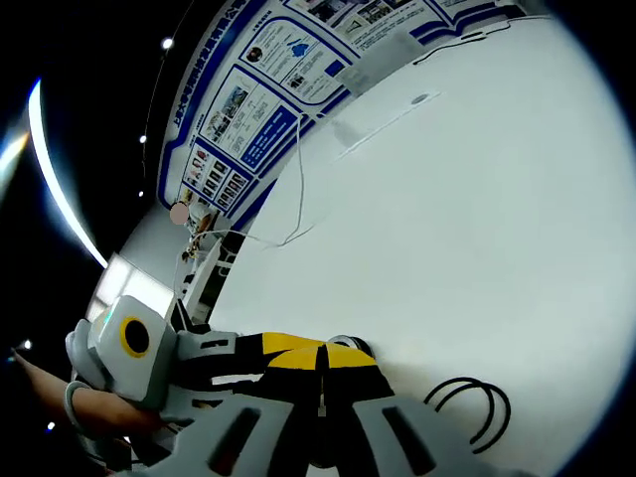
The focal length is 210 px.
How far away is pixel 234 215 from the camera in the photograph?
347.8cm

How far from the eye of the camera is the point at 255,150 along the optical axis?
2357 millimetres

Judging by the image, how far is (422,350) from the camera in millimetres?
106

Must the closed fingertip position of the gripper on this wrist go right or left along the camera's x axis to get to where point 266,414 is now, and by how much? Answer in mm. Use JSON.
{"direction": "left", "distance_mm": 22}

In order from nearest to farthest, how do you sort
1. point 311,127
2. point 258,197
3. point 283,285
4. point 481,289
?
1. point 481,289
2. point 283,285
3. point 311,127
4. point 258,197

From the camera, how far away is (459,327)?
0.10 meters

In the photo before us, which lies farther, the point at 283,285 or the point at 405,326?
the point at 283,285

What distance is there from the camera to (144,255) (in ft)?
10.35

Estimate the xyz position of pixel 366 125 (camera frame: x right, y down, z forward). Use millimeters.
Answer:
(104, -283, 429)

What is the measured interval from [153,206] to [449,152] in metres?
5.16

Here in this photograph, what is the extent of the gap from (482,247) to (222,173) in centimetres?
324.9

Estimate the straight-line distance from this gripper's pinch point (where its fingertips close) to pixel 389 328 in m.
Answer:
0.04

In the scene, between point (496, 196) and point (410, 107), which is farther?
point (410, 107)

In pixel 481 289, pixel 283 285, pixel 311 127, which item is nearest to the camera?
pixel 481 289

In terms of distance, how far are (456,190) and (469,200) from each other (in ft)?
0.06

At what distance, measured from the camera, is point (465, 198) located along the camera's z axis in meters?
0.14

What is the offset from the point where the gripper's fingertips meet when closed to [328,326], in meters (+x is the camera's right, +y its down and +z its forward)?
(0.002, 0.012, 0.057)

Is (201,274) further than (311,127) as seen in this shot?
No

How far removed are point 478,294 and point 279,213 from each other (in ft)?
1.68

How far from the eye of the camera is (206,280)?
5.763ft

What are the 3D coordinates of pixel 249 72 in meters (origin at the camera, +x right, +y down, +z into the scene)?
(-0.732, -1.771, 1.496)

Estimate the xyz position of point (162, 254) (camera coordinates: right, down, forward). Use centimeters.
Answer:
(-326.9, 18.7, 340.5)

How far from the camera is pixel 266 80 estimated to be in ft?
5.22

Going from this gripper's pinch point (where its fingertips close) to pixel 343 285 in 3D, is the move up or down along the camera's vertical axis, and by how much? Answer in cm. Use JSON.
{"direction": "up", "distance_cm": 2.3}

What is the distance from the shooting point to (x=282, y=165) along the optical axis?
2.51 meters

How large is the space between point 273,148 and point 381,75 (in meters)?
1.89

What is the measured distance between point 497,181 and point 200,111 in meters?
2.94
